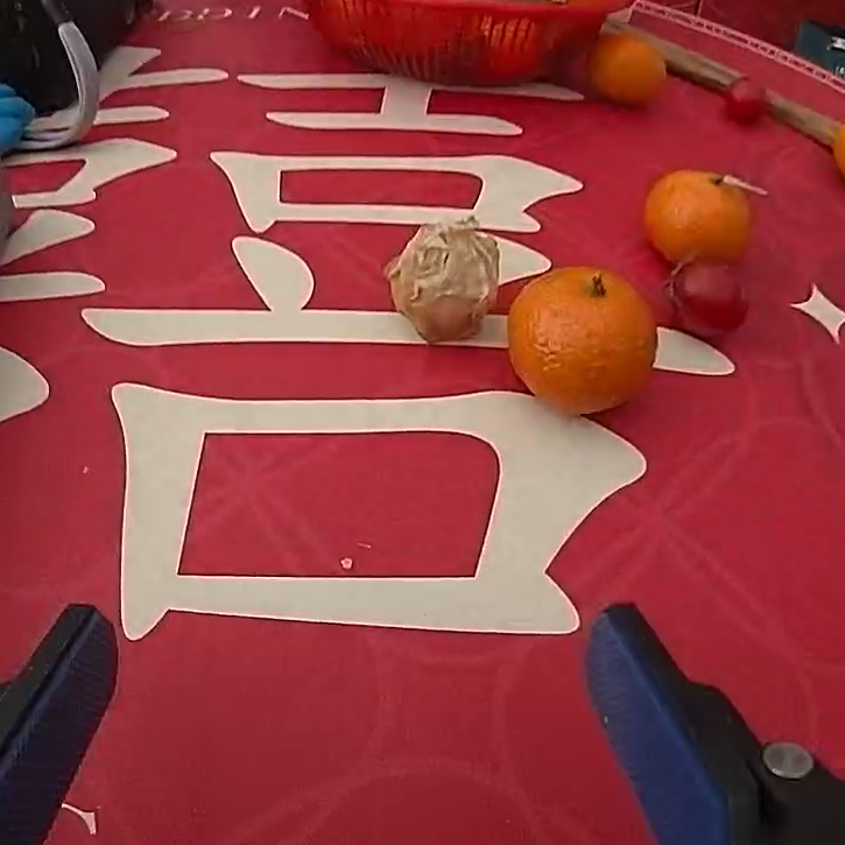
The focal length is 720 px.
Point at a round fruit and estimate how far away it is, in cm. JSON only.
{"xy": [583, 332], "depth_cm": 15.4}
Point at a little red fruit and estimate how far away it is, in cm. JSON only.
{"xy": [745, 100], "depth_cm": 27.1}
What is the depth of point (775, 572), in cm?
14.5
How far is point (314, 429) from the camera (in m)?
0.17
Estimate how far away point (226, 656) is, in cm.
13.6
